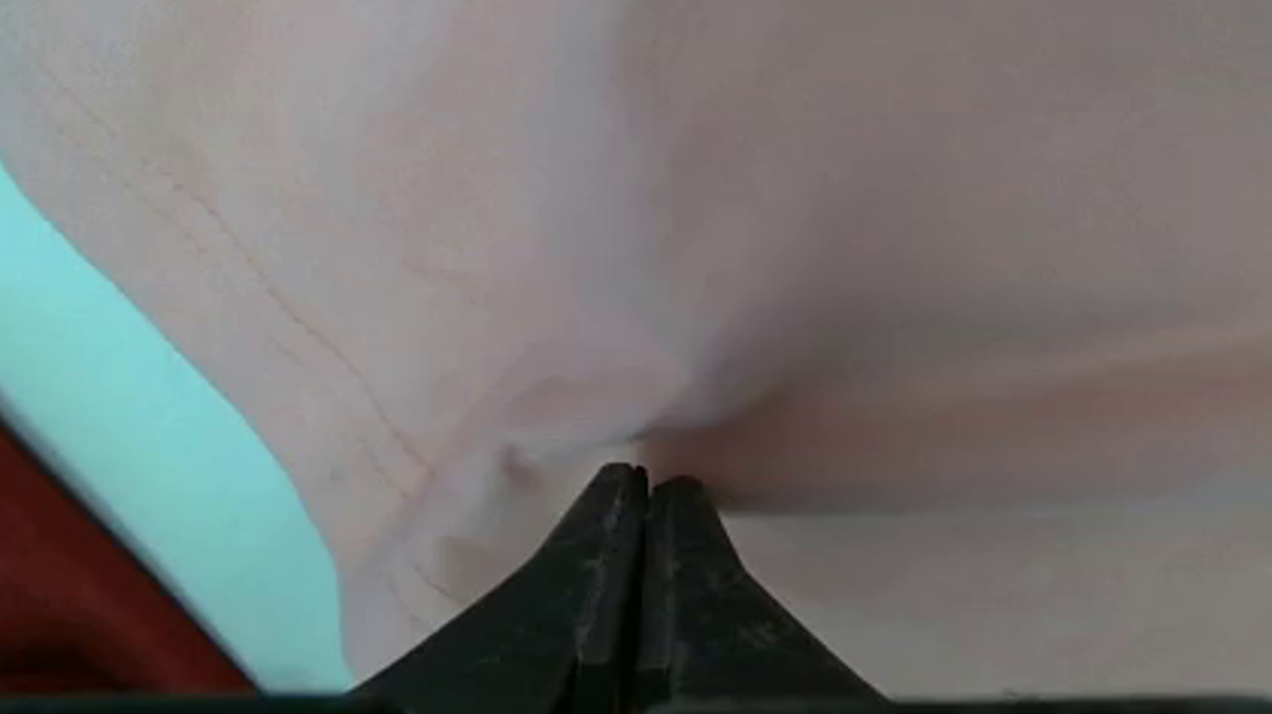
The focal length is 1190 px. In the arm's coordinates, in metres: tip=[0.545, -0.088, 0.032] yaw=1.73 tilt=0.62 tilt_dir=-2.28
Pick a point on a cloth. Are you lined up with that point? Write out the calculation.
Cloth: at (1013, 86)
Where the gripper would land if lowered straight down: (655, 475)
Error right in the image ~ 0.040 m
Error up in the image ~ 0.051 m
Image right, in the arm's axes = (cos(yaw), sin(yaw)) = (cos(1.73), sin(1.73)) = (-0.159, 0.987)
Image up, in the arm's axes = (-sin(yaw), cos(yaw)) = (-0.987, -0.159)
Move = error right * image right + error up * image up = 0.040 * (-0.159, 0.987) + 0.051 * (-0.987, -0.159) = (-0.057, 0.031) m
New position = tip + move = (0.545, -0.088) + (-0.057, 0.031) = (0.488, -0.057) m
Length of the move = sqrt((-0.057)**2 + 0.031**2) = 0.065 m
Lined up (within 0.02 m)? 0.065 >= 0.02, so no
